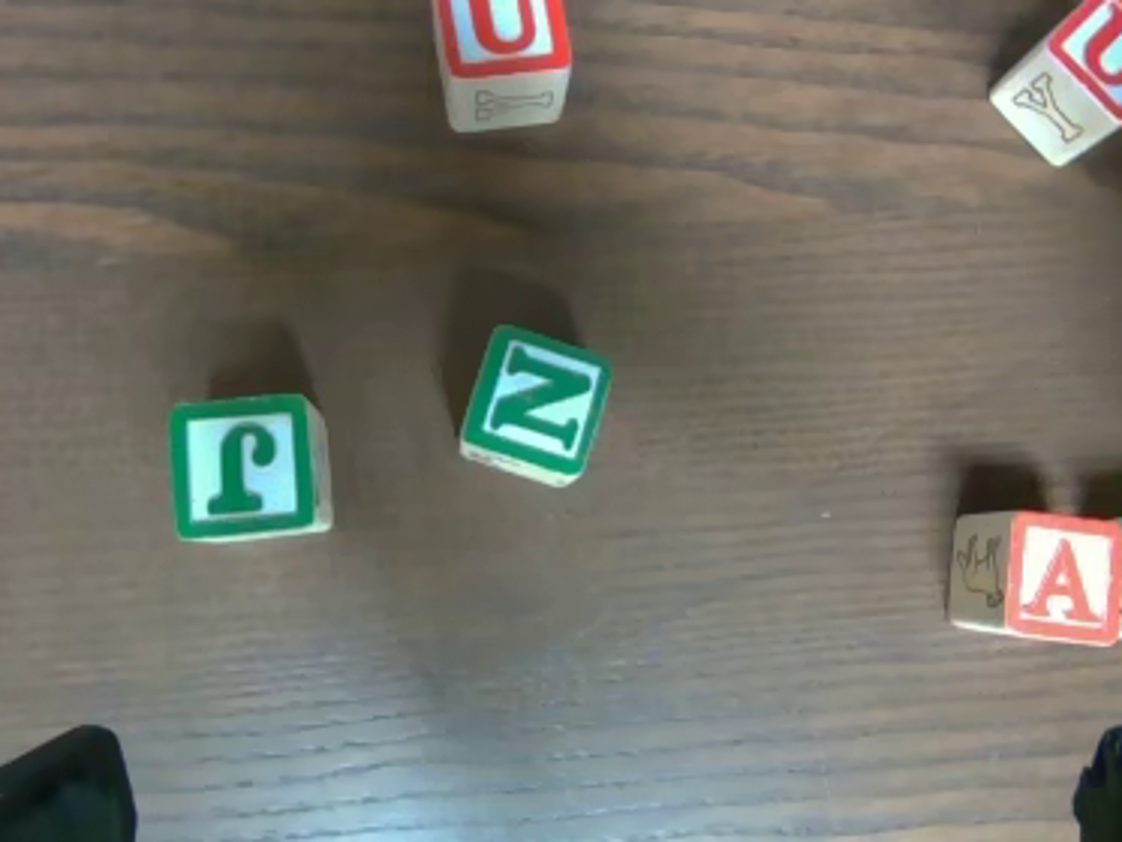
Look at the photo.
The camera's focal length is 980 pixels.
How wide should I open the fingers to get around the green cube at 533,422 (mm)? Close to 29 mm.
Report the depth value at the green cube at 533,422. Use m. About 0.223 m.
